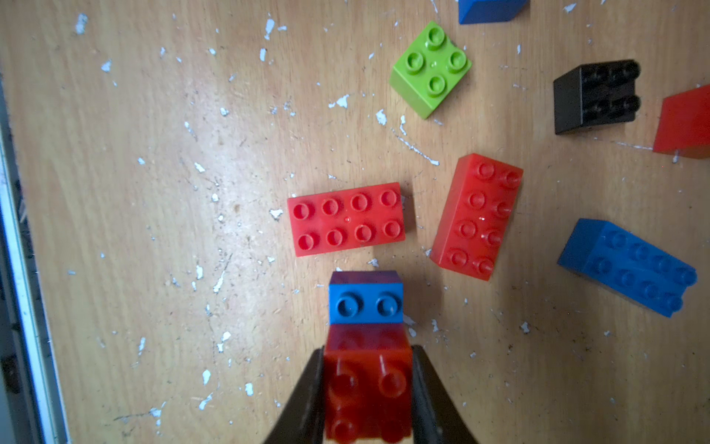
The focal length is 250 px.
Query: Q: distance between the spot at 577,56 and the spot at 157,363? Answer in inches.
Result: 12.7 in
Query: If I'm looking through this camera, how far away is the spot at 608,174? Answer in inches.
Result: 6.2 in
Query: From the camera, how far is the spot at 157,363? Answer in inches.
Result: 6.4 in
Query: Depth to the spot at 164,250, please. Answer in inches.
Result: 6.2 in
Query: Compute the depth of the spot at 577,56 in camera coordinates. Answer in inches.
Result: 6.0 in
